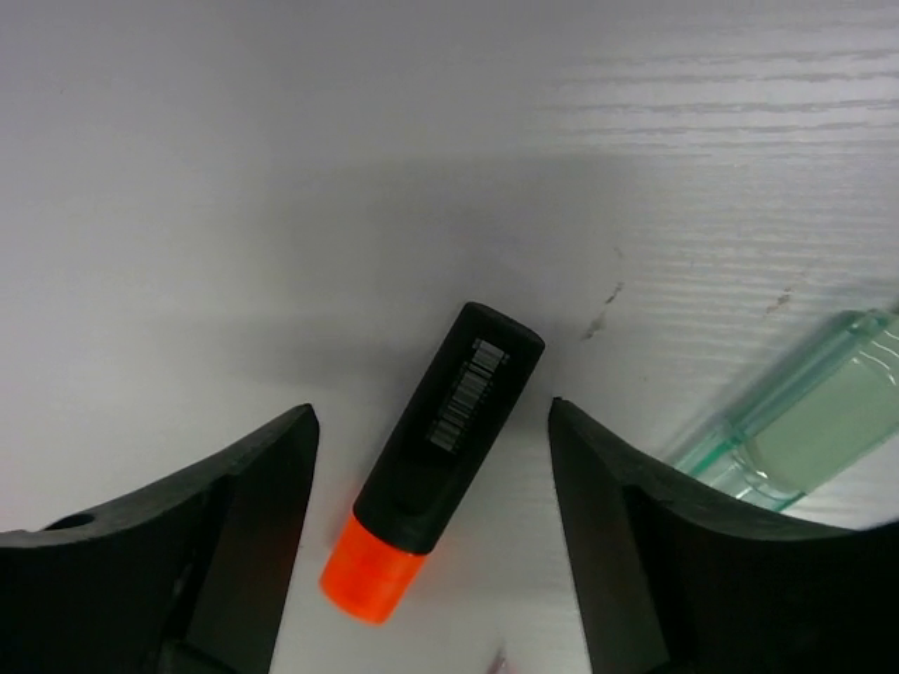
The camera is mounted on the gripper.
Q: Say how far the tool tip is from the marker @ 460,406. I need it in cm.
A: About 0.8 centimeters.
